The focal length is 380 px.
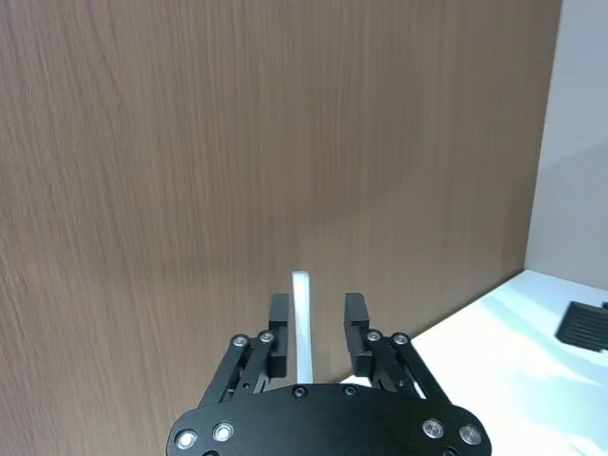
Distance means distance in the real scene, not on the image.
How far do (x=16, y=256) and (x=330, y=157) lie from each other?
0.789ft

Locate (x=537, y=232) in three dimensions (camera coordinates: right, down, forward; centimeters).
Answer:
(41.3, 0.4, 65.4)

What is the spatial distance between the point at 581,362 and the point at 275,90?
18.73 inches

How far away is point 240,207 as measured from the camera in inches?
11.56

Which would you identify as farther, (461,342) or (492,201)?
(492,201)

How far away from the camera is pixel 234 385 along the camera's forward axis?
5.94 inches

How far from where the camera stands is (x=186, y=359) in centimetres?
29.5

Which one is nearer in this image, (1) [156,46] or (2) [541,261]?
(1) [156,46]

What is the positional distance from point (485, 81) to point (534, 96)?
0.15 meters

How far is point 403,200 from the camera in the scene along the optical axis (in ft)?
1.38

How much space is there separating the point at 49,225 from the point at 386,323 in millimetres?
365

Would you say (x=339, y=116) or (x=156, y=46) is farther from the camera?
(x=339, y=116)

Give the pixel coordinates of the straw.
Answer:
[301,323]

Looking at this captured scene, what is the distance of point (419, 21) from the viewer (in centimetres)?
36.7

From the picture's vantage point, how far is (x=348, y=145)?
348 mm

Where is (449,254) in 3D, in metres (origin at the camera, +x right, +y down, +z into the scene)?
(0.201, 0.033, 0.511)

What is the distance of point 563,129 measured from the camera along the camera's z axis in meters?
0.58

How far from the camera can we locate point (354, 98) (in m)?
0.34
